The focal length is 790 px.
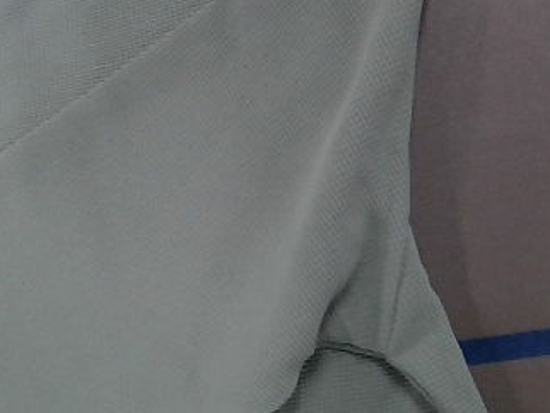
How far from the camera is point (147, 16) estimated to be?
354 mm

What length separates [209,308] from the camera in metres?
0.329

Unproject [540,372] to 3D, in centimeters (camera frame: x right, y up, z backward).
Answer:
(9.8, -6.2, -30.0)

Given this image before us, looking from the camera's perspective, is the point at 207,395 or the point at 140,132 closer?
the point at 207,395

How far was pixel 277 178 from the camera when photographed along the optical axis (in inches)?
12.94

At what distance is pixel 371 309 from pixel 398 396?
0.114ft

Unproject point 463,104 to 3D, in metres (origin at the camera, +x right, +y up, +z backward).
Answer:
(0.073, 0.040, -0.315)

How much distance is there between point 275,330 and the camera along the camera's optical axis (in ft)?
1.025

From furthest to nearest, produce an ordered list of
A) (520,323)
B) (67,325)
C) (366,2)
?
(67,325)
(366,2)
(520,323)

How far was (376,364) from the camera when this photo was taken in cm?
31.2

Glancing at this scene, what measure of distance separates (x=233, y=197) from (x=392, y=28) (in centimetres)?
9.3

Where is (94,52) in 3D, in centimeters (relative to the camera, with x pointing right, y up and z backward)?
(-8.3, 7.1, -36.0)

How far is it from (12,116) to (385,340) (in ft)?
0.661

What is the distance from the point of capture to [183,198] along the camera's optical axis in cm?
34.0

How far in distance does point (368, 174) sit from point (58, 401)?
6.60 inches

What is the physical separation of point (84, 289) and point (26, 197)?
2.10 inches

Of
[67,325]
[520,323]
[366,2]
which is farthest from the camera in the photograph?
[67,325]

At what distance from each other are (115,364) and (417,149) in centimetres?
15.6

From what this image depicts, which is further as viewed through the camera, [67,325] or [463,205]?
[67,325]

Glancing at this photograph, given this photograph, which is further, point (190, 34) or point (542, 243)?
point (190, 34)

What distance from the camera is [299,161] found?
1.075ft

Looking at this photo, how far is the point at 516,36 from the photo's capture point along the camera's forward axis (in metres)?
0.313

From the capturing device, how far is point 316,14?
0.332 m
